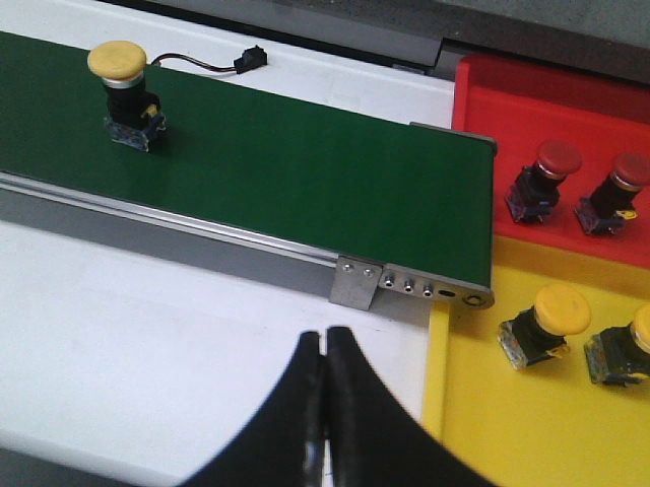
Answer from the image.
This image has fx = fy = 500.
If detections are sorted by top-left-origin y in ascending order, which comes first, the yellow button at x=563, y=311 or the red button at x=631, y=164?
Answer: The red button
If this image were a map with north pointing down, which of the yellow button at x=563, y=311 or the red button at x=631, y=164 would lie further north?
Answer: The yellow button
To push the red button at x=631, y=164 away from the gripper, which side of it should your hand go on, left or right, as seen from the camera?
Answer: Left
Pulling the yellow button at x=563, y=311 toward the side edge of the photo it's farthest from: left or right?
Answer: Left
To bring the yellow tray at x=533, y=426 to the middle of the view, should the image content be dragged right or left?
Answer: Left
